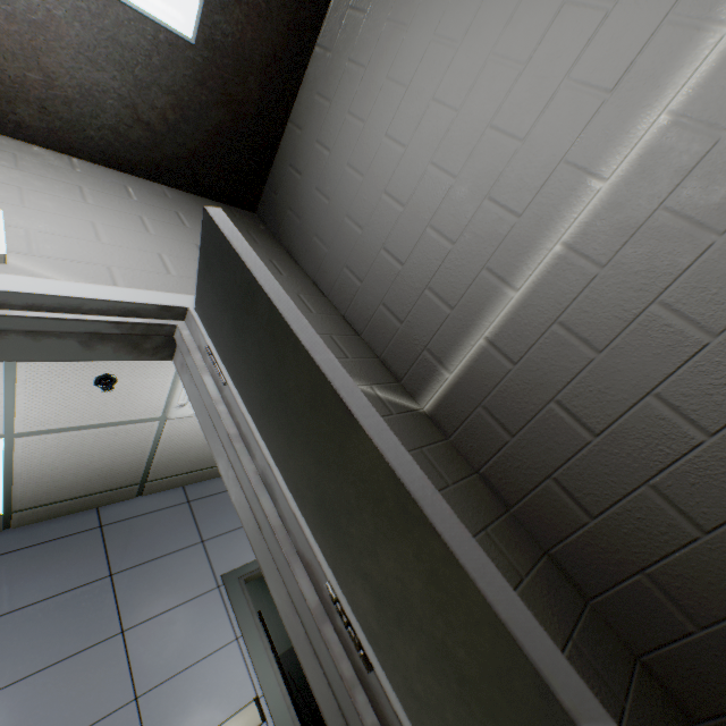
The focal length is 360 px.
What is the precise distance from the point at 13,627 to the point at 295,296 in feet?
11.2

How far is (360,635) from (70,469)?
3.43 m

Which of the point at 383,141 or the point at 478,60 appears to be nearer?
the point at 478,60

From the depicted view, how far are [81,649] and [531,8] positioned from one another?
469 centimetres

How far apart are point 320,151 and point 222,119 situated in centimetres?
58

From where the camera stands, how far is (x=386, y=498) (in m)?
0.61

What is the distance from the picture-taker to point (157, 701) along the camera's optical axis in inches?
110

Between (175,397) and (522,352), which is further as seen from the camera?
(175,397)

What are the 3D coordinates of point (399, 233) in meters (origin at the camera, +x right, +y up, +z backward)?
(0.17, 0.59, -1.65)

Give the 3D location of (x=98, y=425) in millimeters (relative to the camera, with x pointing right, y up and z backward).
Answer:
(-2146, -510, -2941)

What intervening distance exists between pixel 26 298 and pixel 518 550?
163 cm

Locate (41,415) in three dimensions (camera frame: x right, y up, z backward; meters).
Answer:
(-2.29, -0.38, -2.58)

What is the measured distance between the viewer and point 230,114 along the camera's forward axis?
2.04 metres

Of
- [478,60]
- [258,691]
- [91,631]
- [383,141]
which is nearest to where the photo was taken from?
[478,60]

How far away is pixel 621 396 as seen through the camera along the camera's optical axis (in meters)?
1.09

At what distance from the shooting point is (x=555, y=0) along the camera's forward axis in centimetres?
119

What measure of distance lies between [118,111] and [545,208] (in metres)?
2.02

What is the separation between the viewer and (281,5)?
1.84 m

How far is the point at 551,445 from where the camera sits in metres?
1.22

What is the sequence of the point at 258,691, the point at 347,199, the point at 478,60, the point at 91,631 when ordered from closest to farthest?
the point at 478,60
the point at 347,199
the point at 91,631
the point at 258,691

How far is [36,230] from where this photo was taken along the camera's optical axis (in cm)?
123

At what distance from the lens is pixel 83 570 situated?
3.19m

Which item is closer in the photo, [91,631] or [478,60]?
[478,60]
